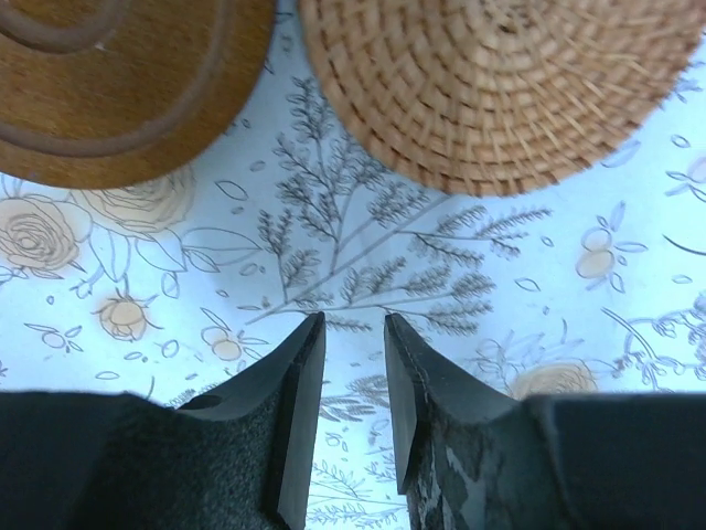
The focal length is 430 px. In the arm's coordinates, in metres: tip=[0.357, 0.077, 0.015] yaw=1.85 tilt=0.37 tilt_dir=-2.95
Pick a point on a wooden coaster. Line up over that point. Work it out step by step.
Wooden coaster: at (121, 77)
Where the gripper would land: (354, 308)
Offset right in the image ≈ -0.058 m
Offset up in the image ≈ 0.079 m
Image right, in the arm's axes = (cos(yaw), sin(yaw)) = (cos(1.85), sin(1.85)) = (-0.276, 0.961)
Image up, in the arm's axes = (-sin(yaw), cos(yaw)) = (-0.961, -0.276)
Move = offset right × image right + offset up × image up = -0.058 × (-0.276, 0.961) + 0.079 × (-0.961, -0.276) = (-0.060, -0.078) m
Goal = tip + move = (0.357, 0.077) + (-0.060, -0.078) = (0.297, -0.001) m
Distance to move = √((-0.060)² + (-0.078)²) = 0.098 m
Lined up before moving (within 0.02 m)? 0.098 ≥ 0.02, so no
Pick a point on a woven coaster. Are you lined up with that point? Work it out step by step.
Woven coaster: at (496, 88)
Where the gripper would land: (354, 308)
Offset right in the image ≈ 0.039 m
Offset up in the image ≈ 0.074 m
Image right, in the arm's axes = (cos(yaw), sin(yaw)) = (cos(1.85), sin(1.85)) = (-0.276, 0.961)
Image up, in the arm's axes = (-sin(yaw), cos(yaw)) = (-0.961, -0.276)
Move = offset right × image right + offset up × image up = 0.039 × (-0.276, 0.961) + 0.074 × (-0.961, -0.276) = (-0.082, 0.017) m
Goal = tip + move = (0.357, 0.077) + (-0.082, 0.017) = (0.275, 0.094) m
Distance to move = √((-0.082)² + 0.017²) = 0.084 m
Lined up (within 0.02 m)? 0.084 ≥ 0.02, so no
